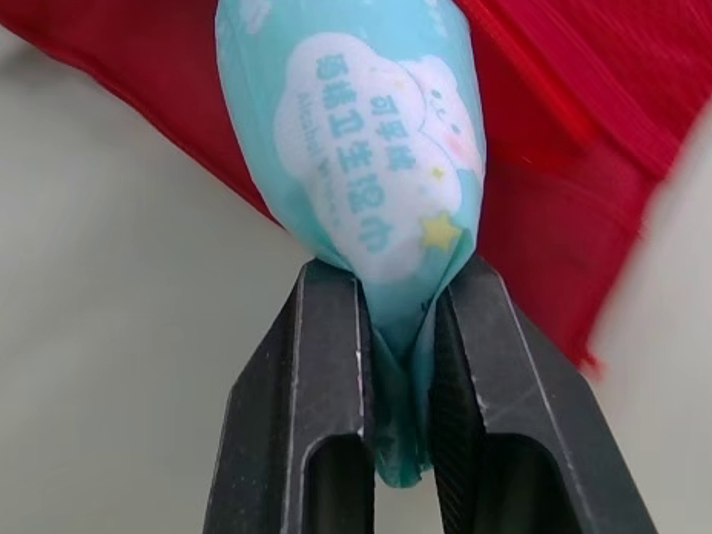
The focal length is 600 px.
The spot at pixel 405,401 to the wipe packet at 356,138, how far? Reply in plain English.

The spot at pixel 405,401 and the wipe packet at 356,138 sit about 3.3 centimeters from each other.

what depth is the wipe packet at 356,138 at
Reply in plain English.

The wipe packet at 356,138 is at a depth of 7.3 centimeters.

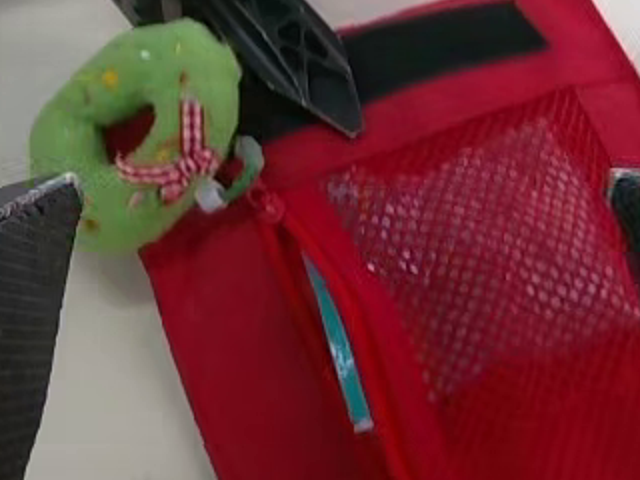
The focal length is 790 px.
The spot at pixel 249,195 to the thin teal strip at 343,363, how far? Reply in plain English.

The spot at pixel 249,195 and the thin teal strip at 343,363 sit about 6.0 centimeters from each other.

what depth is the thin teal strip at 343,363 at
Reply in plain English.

The thin teal strip at 343,363 is at a depth of 21.6 centimeters.

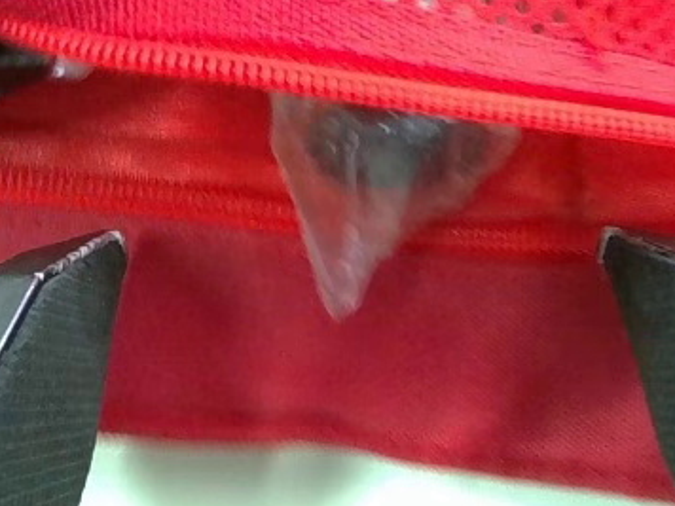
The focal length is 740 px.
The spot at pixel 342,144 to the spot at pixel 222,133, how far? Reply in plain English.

The spot at pixel 342,144 and the spot at pixel 222,133 sit about 2.1 centimeters from each other.

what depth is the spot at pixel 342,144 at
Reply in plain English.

The spot at pixel 342,144 is at a depth of 9.7 centimeters.

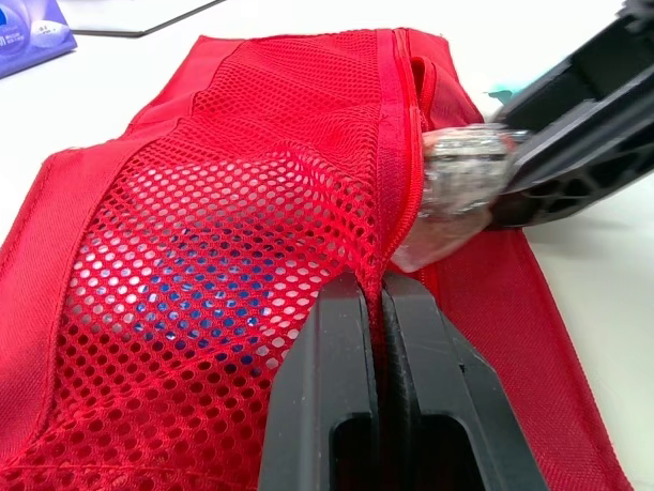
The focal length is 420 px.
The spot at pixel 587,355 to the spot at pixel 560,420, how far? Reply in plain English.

The spot at pixel 587,355 and the spot at pixel 560,420 sit about 1.9 centimeters from each other.

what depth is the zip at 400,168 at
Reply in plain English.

The zip at 400,168 is at a depth of 11.4 centimeters.

